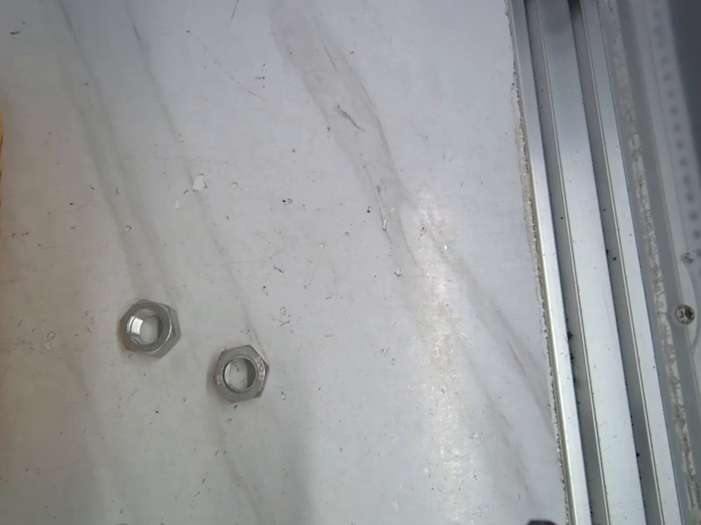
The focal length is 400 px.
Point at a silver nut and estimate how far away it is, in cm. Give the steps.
Position in the image: (149, 323)
Edges: (121, 320), (180, 336)
Size in pixels = √((180 - 121)² + (336 - 320)²) = 61 px
Real size ≈ 2.7 cm
Distance = focal length · real size / size in pixels = 400 · 2.7 / 61 = 17.7 cm
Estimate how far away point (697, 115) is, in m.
0.247
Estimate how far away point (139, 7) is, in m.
0.220
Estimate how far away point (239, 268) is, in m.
0.205
